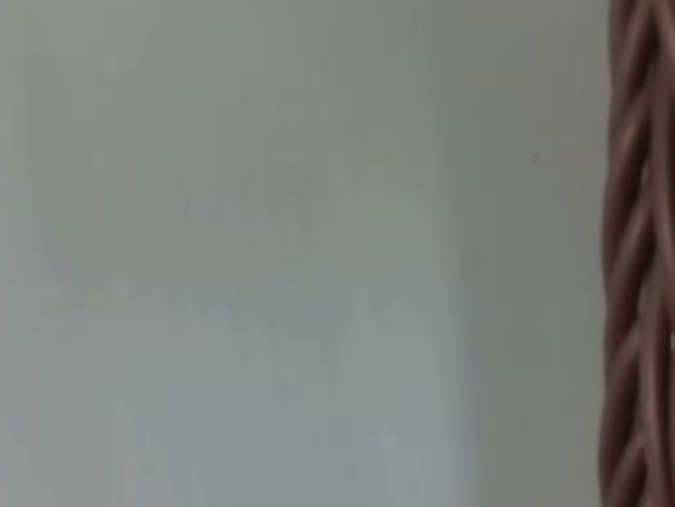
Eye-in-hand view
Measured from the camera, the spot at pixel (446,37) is 226 millimetres away.
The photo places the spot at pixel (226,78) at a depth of 213 millimetres.
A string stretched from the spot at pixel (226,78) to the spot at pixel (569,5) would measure 70 millimetres.
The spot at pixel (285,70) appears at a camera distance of 217 millimetres.
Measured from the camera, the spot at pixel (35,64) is 202 millimetres away.
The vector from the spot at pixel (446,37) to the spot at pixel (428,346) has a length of 56 millimetres.
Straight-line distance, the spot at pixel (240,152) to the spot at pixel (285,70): 16 millimetres.
